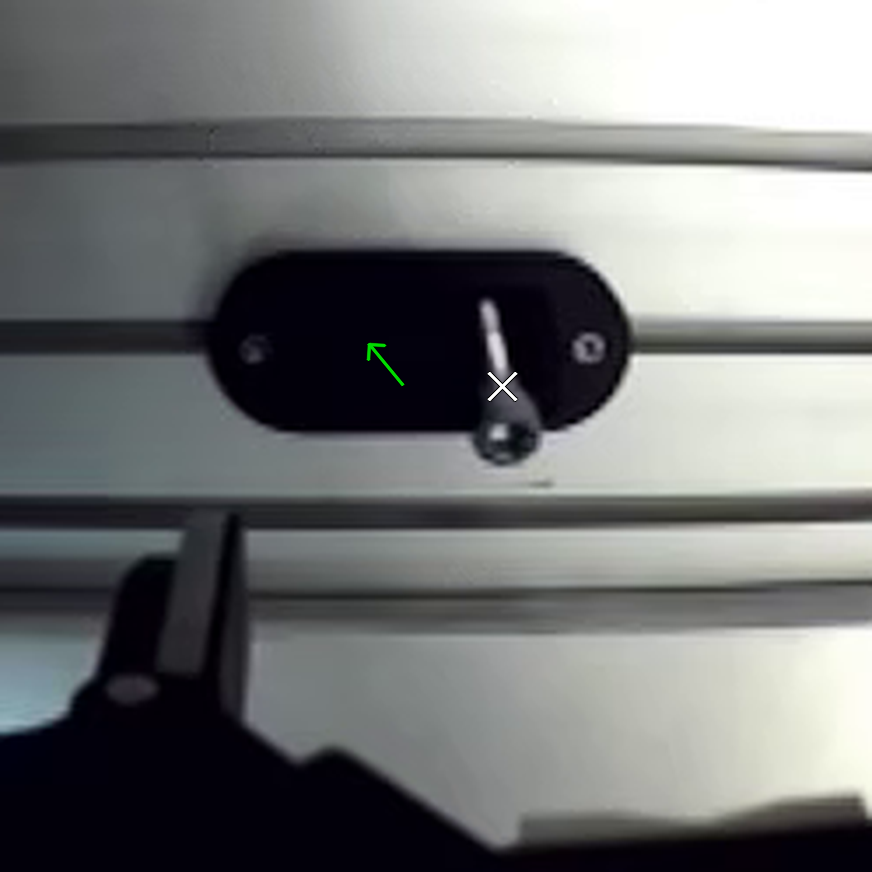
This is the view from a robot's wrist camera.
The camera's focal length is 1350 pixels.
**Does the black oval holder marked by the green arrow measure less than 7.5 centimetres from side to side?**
yes

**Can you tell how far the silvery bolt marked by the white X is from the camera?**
About 29.7 centimetres.

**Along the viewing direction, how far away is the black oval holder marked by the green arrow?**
Its depth is about 32.3 centimetres.

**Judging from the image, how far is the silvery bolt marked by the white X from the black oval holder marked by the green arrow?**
Estimated: 4.0 centimetres.

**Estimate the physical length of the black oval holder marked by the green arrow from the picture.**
I'd put the black oval holder marked by the green arrow at 10.4 centimetres.

